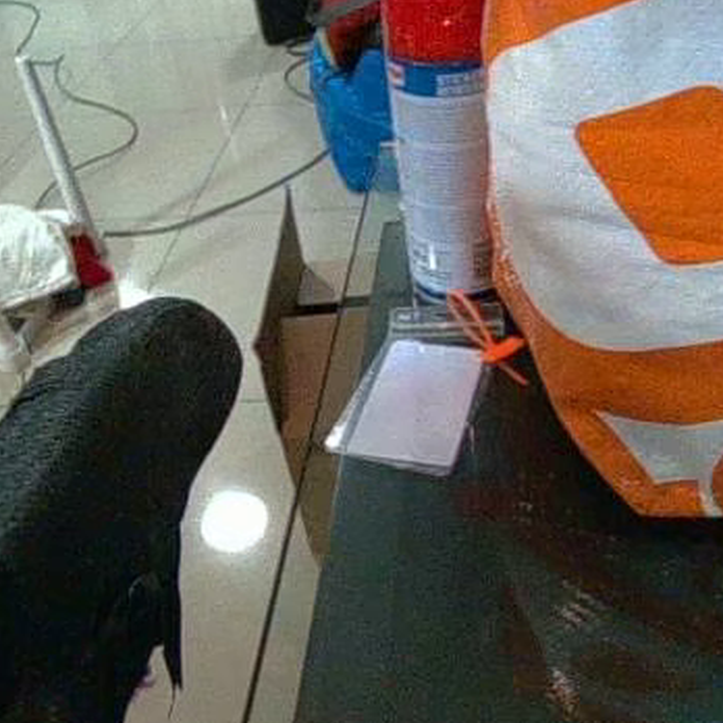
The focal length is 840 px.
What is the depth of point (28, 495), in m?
0.062
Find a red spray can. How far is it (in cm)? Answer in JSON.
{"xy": [439, 102], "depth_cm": 38.0}
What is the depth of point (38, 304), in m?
1.307
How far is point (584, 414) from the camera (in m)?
0.327
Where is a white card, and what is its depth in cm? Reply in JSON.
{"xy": [414, 408], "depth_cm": 39.5}
